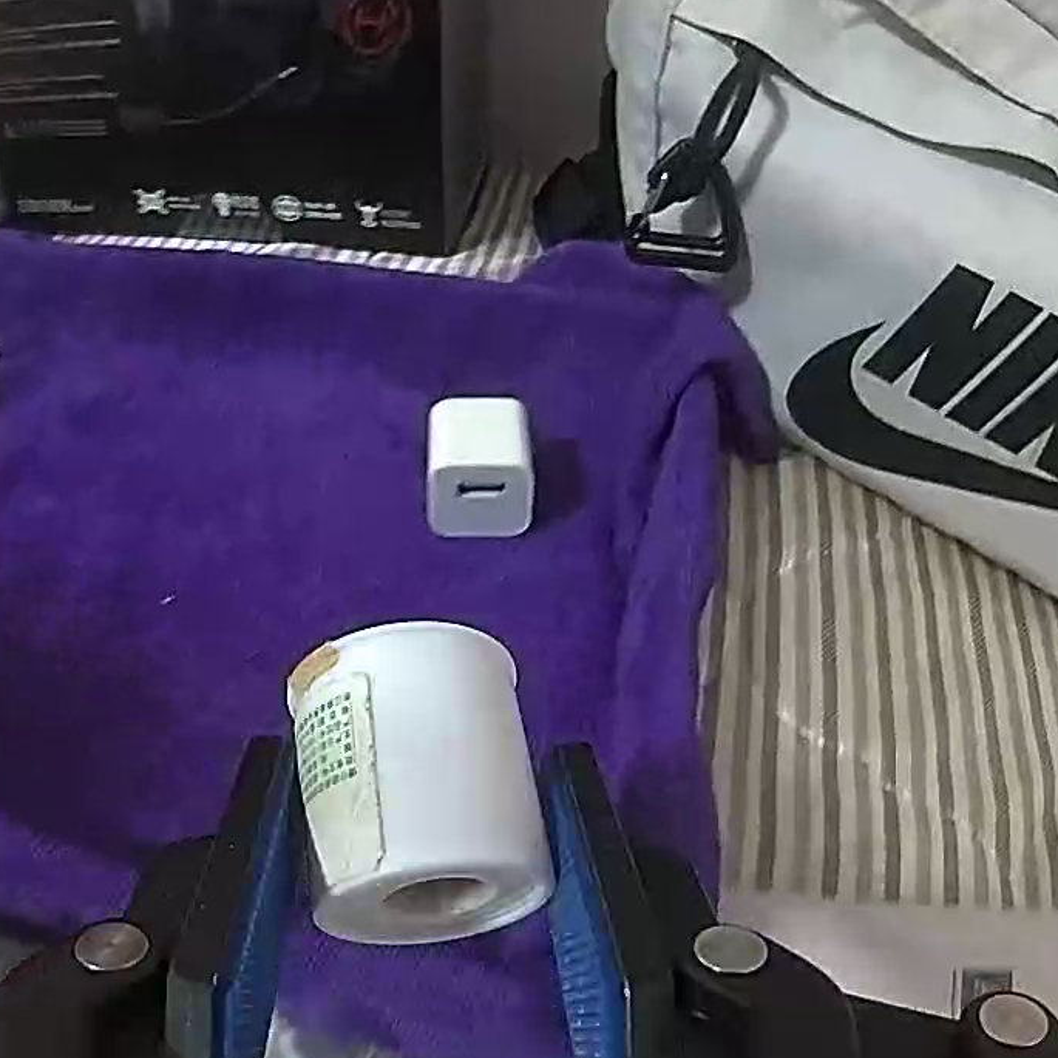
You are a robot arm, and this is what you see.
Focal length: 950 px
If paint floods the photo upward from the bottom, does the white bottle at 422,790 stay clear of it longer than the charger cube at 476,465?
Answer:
No
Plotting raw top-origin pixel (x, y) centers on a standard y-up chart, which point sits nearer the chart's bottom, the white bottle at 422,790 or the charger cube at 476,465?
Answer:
The charger cube
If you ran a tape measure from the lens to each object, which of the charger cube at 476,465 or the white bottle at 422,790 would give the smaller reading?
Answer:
The white bottle
